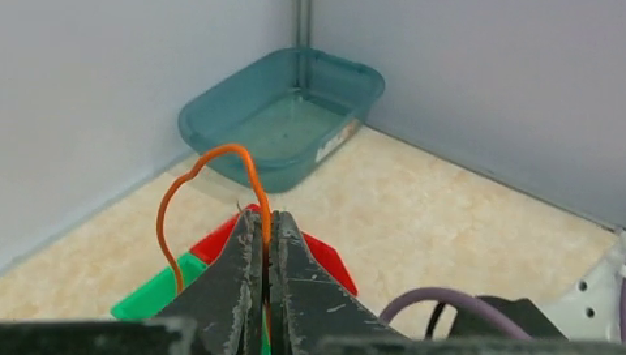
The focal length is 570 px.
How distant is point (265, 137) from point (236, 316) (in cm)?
94.8

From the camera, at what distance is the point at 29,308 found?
71.8 centimetres

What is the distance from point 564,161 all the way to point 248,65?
0.566m

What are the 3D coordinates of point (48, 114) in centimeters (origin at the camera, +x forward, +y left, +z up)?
(74.4, 36.4, 8.7)

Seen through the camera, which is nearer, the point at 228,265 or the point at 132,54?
the point at 228,265

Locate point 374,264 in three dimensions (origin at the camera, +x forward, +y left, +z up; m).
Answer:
(0.801, -0.084, -0.120)

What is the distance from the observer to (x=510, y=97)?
0.934m

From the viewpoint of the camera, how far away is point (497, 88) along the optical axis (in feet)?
3.084

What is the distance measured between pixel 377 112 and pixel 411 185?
0.207 metres

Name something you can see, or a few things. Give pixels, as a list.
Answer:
- cable [248, 163]

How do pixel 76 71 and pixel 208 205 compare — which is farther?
pixel 208 205

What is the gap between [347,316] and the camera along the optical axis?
0.086m

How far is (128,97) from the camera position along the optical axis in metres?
0.848

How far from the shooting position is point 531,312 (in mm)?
379

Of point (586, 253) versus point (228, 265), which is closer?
point (228, 265)

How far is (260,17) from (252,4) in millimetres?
39

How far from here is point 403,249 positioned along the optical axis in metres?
0.824

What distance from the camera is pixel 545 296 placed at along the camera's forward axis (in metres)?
0.768
